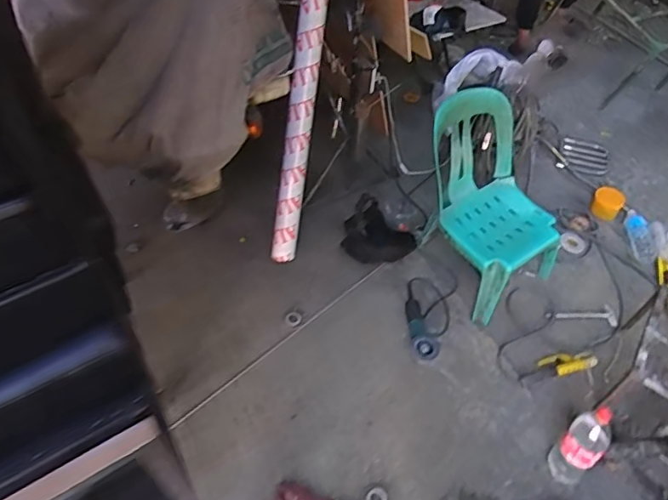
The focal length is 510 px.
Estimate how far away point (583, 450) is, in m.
1.312
